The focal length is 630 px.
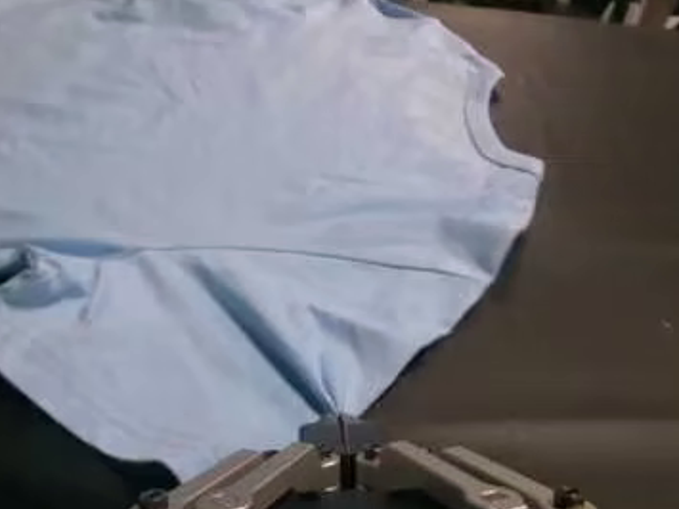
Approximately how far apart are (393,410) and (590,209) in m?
0.202

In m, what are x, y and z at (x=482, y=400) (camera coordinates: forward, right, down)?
(0.268, 0.060, 0.062)

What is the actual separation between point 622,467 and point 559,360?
0.182 ft

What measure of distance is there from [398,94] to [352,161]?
10.7 cm

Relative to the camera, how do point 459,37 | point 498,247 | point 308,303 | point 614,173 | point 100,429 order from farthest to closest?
point 459,37
point 614,173
point 498,247
point 308,303
point 100,429

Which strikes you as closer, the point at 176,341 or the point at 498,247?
the point at 176,341

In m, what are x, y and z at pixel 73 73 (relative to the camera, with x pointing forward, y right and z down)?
(0.461, -0.197, -0.133)

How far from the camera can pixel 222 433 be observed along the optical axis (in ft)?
0.853

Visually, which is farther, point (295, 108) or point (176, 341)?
point (295, 108)

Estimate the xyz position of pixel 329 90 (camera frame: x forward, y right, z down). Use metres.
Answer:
(0.481, -0.008, -0.123)

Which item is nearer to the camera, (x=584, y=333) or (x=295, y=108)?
(x=584, y=333)

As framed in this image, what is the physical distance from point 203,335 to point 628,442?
185 millimetres

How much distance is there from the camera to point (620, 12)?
2.230 m

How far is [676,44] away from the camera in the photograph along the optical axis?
626mm

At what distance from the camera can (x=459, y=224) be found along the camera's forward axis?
356mm

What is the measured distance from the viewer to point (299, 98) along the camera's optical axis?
466mm

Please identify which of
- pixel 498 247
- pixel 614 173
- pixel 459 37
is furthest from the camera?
pixel 459 37

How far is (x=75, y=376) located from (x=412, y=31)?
45.0 centimetres

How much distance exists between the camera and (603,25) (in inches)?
25.65

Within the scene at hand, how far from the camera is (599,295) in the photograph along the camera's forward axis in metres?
0.329

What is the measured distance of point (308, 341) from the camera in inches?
11.15

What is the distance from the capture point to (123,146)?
0.396 metres

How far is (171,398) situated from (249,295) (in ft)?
0.201
